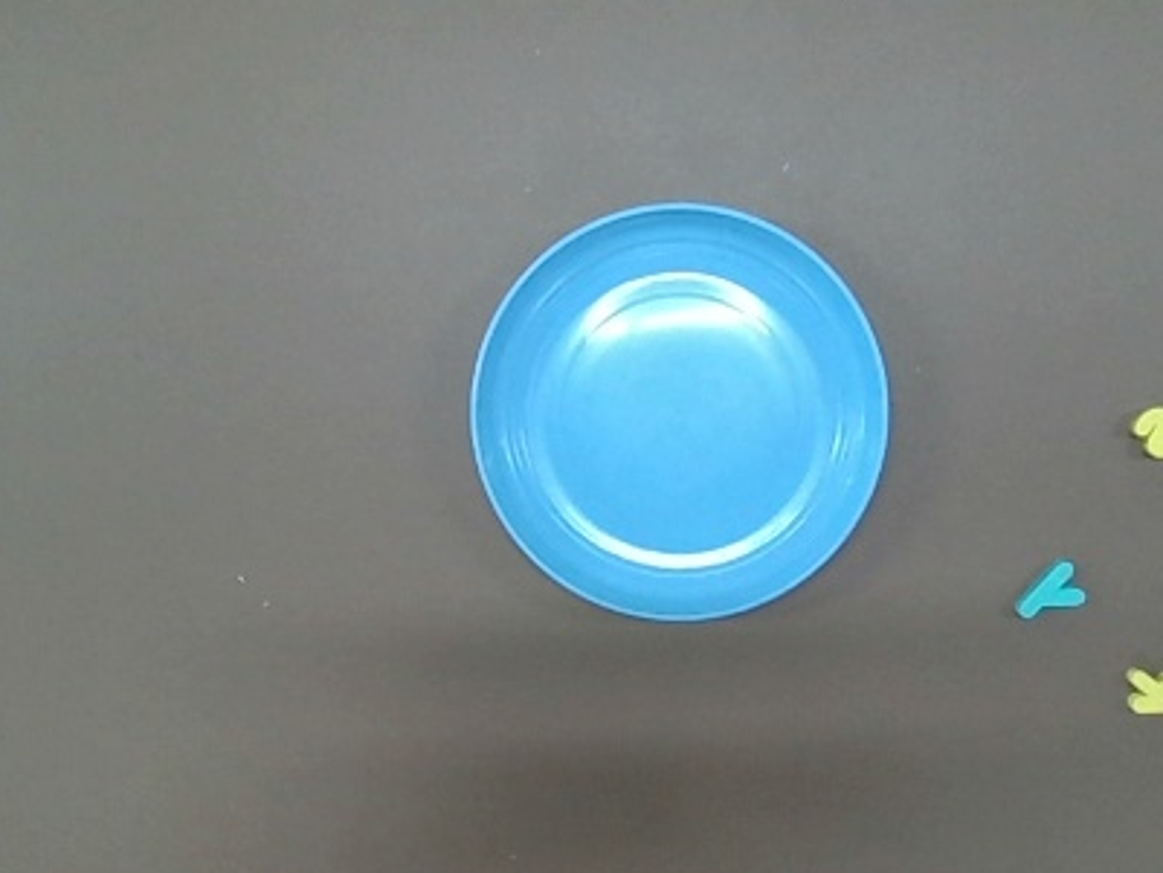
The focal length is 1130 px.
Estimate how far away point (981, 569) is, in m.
0.558
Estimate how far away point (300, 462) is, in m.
0.572
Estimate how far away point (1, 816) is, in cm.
60.3
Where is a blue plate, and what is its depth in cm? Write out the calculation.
Location: (683, 372)
Edges: (678, 204), (678, 619)
Size in the image = 619 - 204 = 415 px
Real size ≈ 19.7 cm
Distance from the camera = focal length × real size / size in the image = 1130 × 19.7 / 415 = 53.6 cm
